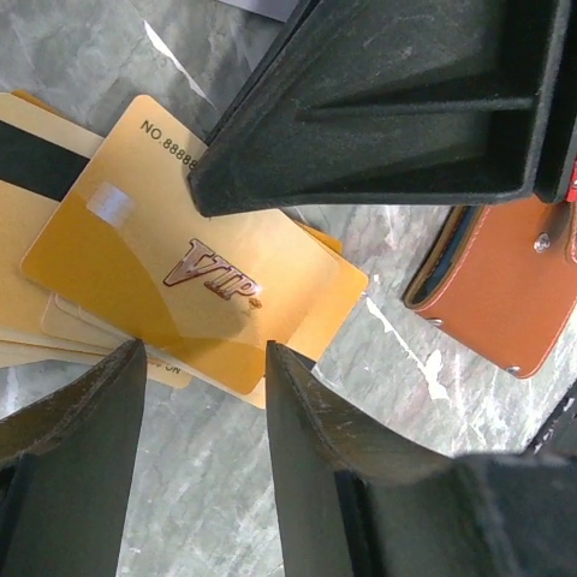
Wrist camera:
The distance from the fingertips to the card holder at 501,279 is 0.14 m.
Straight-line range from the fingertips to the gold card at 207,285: 0.02 m.
